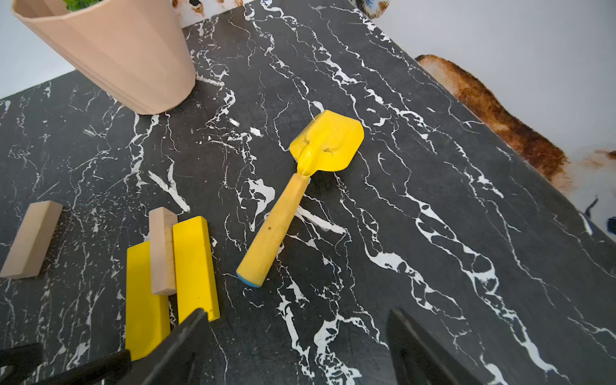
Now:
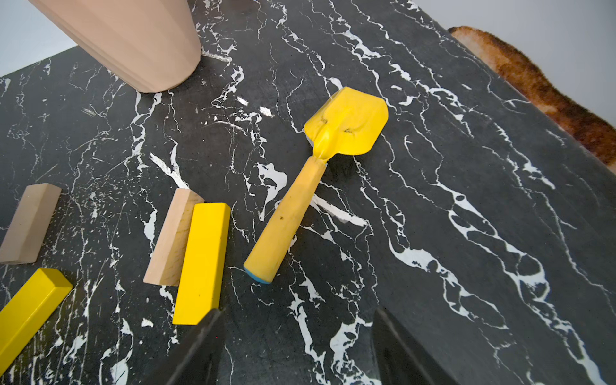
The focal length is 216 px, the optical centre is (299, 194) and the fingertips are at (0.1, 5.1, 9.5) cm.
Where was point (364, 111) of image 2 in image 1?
[342, 132]
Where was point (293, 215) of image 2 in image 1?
[279, 225]
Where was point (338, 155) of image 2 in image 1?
[319, 172]
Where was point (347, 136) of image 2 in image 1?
[327, 155]
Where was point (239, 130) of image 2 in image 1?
[231, 149]
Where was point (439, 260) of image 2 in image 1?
[407, 262]
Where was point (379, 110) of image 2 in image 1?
[355, 131]
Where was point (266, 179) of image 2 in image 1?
[256, 193]
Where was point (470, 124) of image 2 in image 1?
[433, 142]
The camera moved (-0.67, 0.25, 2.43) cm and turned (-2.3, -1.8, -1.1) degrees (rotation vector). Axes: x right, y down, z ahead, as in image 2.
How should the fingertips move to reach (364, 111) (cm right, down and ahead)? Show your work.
Match in image 1: (342, 132)
Lens distortion: small
Corrected for the turn = (342, 132) rotated by (2.3, 1.8, 1.1) degrees = (351, 123)
Parallax in x = 351 − 364 = -13 px
Pixels from centre = 351 − 299 = 52 px
Depth = (focal length × move right − pixels from centre × move ahead) ÷ parallax = (216 × (-0.67) − 52 × 2.43) ÷ (-13) = (-144.72 − 126.36) ÷ (-13) = -271.08 ÷ (-13) = 20.9 cm
Right of the camera ≈ 6.3 cm
Down from the camera ≈ -7.5 cm
Offset = (right, down, depth) − fingertips = (6.3, -7.5, 20.9) − (0.1, 5.1, 9.5) = (6.2, -12.6, 11.4) cm
Would closing now pinch that exact spot? no
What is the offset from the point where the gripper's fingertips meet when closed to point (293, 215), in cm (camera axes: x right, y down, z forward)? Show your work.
Match in image 1: (279, 225)
Lens distortion: small
Corrected for the turn = (279, 225) rotated by (2.3, 1.8, 1.1) degrees = (285, 216)
Parallax in x = 285 − 293 = -8 px, too small to triangulate
Estimated depth ≈ 16.8 cm
Right of the camera = (x − centre x) × depth ÷ focal length = (293 − 299) × 16.8 ÷ 216 = -0.5 cm
Down from the camera = (y − centre y) × depth ÷ focal length = (215 − 194) × 16.8 ÷ 216 = 1.6 cm
Offset = (right, down, depth) − fingertips = (-0.5, 1.6, 16.8) − (0.1, 5.1, 9.5) = (-0.6, -3.5, 7.3) cm
Would closing now pinch that exact spot? no
